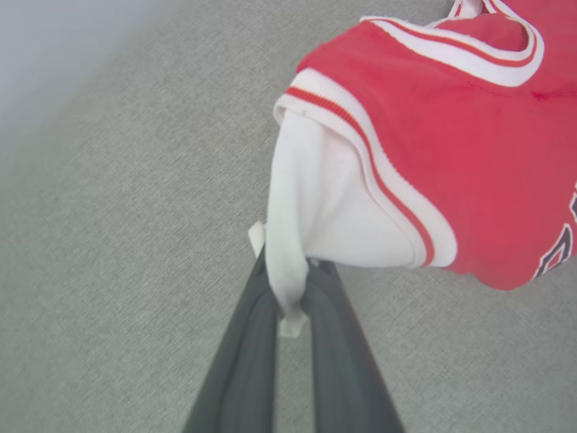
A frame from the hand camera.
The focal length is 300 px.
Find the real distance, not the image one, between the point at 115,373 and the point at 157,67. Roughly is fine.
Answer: 10 in.
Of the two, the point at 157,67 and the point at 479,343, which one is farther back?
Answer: The point at 157,67.
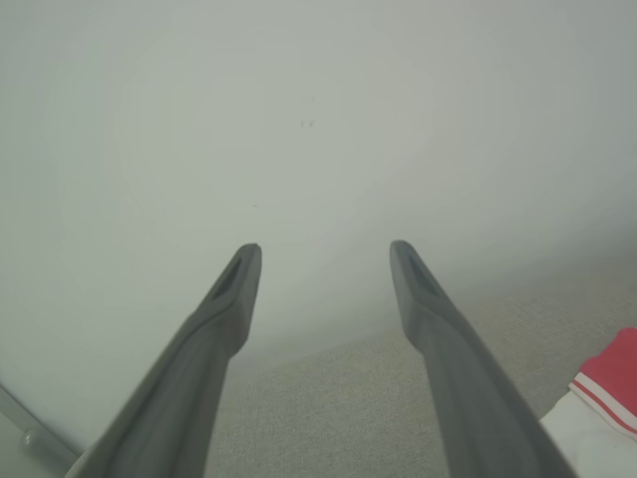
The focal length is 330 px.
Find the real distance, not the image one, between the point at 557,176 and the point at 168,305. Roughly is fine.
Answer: 27 in.
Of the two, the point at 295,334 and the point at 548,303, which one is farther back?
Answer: The point at 295,334.
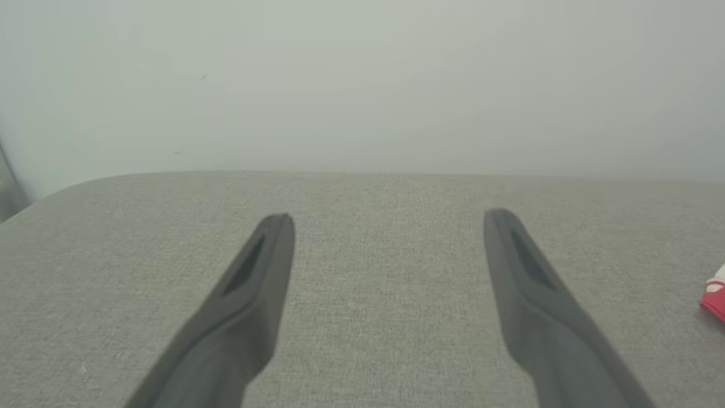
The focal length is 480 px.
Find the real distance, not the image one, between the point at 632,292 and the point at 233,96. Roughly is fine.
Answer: 21 in.
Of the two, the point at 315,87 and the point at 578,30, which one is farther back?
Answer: The point at 315,87.
